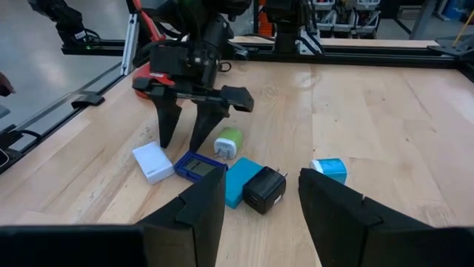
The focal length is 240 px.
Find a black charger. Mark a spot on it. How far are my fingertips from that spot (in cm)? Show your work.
Where the fingertips would meet: at (261, 177), depth ≈ 10.9 cm
Black charger: at (265, 188), depth ≈ 25.2 cm
Forward = object depth - fingertip depth = 25.2 - 10.9 = 14.3 cm
Right of the fingertips ≈ 1.8 cm
Down from the fingertips ≈ 3.6 cm
Distance = sqrt(forward^2 + right^2 + down^2) = sqrt(14.3^2 + 1.8^2 + 3.6^2) = 14.9 cm
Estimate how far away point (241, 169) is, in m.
0.292
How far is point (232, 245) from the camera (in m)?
0.236
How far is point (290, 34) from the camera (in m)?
0.547
